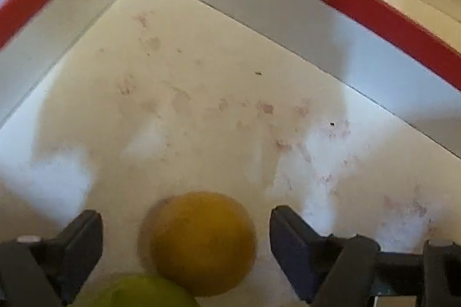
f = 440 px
Please check if the small round yellowish-brown fruit located at (200,235)'s width goes beyond 3 inches. (yes/no)
Answer: no
